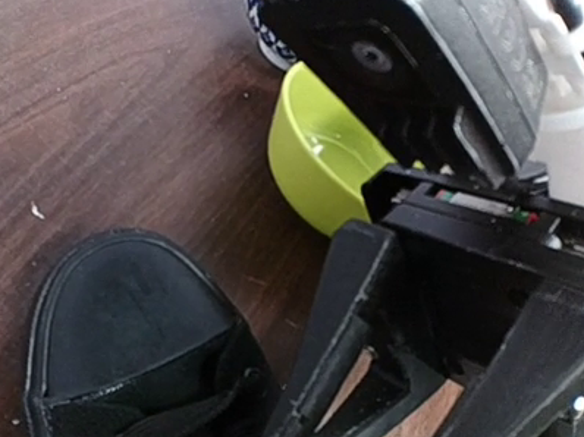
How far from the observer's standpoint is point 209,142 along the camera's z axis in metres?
0.258

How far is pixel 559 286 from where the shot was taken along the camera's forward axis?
0.295 feet

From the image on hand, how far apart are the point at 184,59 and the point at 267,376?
0.692ft

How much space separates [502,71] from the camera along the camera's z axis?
0.234 ft

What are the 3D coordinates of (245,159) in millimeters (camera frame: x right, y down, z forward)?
(-25, -32, 264)

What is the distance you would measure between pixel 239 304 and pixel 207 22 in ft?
0.689

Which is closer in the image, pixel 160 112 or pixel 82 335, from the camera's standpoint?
pixel 82 335

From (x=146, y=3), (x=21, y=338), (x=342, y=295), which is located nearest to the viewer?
(x=342, y=295)

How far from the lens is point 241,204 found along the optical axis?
24.4 cm

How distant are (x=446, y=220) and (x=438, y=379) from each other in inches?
2.42

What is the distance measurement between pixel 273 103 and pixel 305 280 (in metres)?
0.124

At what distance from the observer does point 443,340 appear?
5.55 inches

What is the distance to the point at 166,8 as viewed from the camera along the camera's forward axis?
12.26 inches

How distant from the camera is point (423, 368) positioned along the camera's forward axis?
0.146 metres

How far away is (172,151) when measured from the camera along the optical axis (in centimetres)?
24.1

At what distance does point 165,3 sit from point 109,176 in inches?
6.46

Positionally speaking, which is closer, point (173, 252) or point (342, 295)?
point (342, 295)

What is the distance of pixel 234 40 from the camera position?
0.327 metres

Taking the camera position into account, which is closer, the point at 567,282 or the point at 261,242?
the point at 567,282

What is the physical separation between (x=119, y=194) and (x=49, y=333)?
9.2 centimetres

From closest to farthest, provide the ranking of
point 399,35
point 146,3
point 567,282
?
point 399,35 < point 567,282 < point 146,3

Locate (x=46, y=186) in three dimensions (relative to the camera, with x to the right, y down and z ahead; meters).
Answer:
(-0.105, -0.015, 0.195)

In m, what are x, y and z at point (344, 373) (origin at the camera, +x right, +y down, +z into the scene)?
(0.013, 0.039, 0.120)
